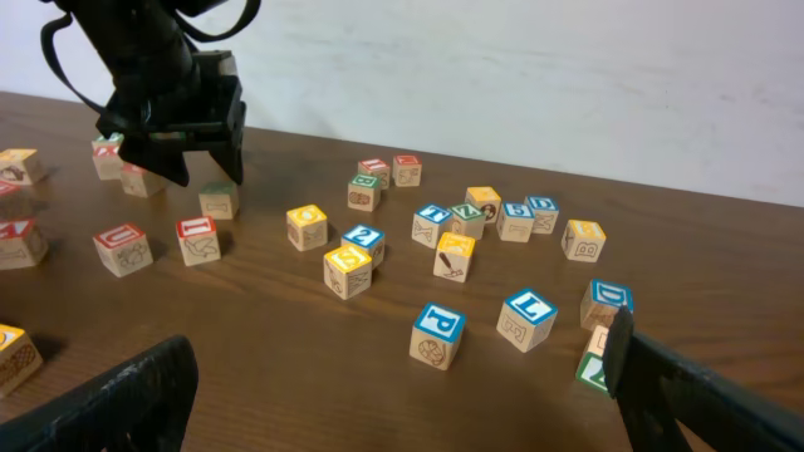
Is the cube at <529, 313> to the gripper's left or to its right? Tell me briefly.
Right, as far as I can tell.
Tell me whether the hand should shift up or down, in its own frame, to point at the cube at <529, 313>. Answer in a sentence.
It's down in the gripper's frame.
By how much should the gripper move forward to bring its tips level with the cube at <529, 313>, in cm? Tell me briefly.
17.7 centimeters along the approach axis.
